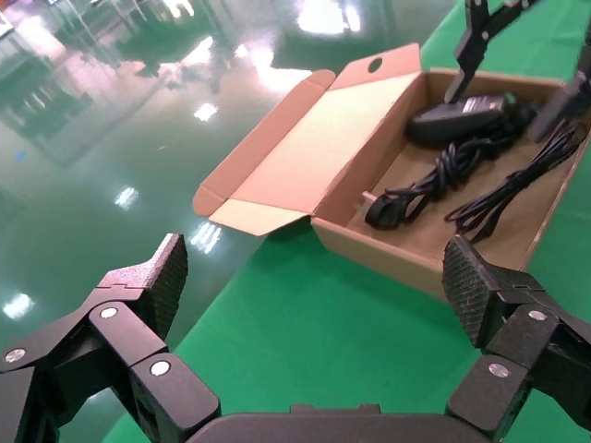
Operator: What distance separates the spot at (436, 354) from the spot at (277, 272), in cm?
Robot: Around 17.4 cm, point to point.
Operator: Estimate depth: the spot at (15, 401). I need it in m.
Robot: Roughly 0.080 m.
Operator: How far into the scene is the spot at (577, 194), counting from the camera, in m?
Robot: 0.360 m, roughly.
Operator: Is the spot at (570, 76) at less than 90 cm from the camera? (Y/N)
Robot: Y.
